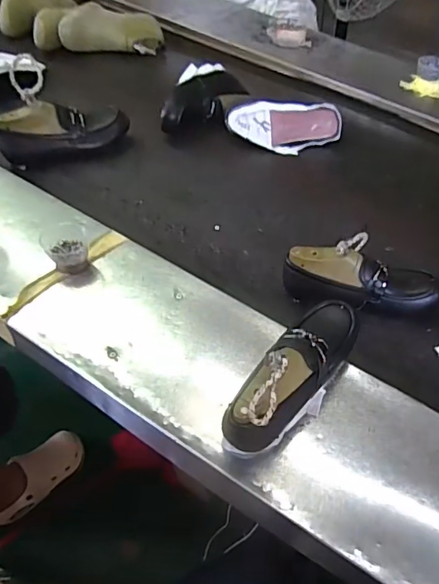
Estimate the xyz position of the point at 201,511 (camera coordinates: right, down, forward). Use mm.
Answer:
(-38, 486, 1000)

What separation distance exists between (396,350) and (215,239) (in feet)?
1.21

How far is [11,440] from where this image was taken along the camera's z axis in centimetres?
122.6

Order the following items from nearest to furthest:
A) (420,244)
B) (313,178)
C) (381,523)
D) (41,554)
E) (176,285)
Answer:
(381,523)
(176,285)
(420,244)
(313,178)
(41,554)

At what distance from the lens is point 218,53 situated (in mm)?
1331

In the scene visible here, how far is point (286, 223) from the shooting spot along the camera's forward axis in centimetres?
88.7

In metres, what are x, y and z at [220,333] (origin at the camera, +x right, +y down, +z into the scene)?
(0.006, 0.062, 0.667)

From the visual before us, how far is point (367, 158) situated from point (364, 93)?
0.802 ft

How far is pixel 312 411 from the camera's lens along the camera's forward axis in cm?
57.8

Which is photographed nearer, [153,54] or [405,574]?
[405,574]

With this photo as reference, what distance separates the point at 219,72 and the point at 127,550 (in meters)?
1.12

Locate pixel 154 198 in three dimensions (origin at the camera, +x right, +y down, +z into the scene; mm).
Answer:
(-109, -160, 959)

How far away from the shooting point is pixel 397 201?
0.91m

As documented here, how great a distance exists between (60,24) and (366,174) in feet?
2.73

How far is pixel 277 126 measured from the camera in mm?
1041

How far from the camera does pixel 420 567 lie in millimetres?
431

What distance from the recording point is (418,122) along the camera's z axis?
110.1cm

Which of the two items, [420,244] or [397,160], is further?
[397,160]

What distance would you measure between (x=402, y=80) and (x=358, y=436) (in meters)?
0.95

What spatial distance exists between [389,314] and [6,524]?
104.4cm

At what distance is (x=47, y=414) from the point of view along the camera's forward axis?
1.28 meters

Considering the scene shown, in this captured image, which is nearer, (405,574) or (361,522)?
(405,574)

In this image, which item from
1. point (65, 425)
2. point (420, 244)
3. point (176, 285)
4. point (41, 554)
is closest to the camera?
point (176, 285)
